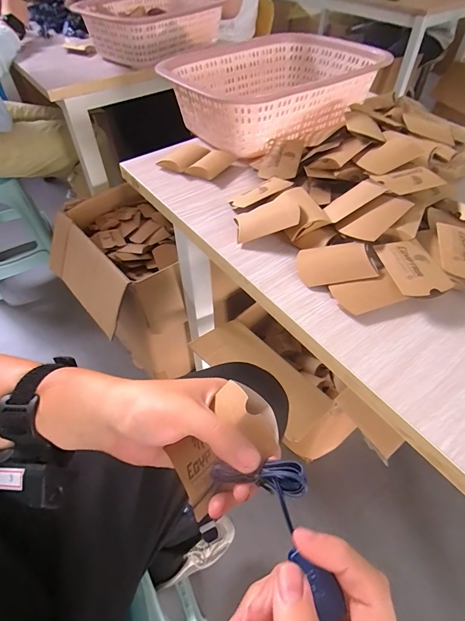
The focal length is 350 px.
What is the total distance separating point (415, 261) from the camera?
1.274 ft

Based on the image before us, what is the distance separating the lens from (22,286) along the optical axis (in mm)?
1440

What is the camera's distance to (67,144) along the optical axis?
125.1cm

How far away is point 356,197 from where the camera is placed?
451mm

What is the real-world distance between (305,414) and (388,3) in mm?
1794

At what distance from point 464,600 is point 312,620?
911 mm

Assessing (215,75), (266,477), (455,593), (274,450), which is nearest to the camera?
(266,477)

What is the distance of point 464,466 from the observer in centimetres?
28.0

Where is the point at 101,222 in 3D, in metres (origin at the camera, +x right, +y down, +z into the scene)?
(-0.377, -0.254, 1.010)

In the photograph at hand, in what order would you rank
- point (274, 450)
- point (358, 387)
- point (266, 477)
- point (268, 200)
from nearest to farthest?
point (266, 477) → point (274, 450) → point (358, 387) → point (268, 200)

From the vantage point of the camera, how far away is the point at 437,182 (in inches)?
17.76

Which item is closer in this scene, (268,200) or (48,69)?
(268,200)

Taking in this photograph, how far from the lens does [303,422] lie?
2.106 ft

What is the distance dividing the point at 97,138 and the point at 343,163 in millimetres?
864

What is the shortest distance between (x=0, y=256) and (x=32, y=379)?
5.221ft

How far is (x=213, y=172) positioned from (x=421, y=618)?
104.6cm

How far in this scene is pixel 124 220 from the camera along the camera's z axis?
99.6 cm

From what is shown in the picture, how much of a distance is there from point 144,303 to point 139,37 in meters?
0.64

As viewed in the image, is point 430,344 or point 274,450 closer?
point 274,450

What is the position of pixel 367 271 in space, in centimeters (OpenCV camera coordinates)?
(15.1, -4.3, 39.5)

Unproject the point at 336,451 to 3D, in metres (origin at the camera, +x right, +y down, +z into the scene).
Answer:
(0.300, 0.407, 1.010)

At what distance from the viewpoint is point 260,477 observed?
0.20 m
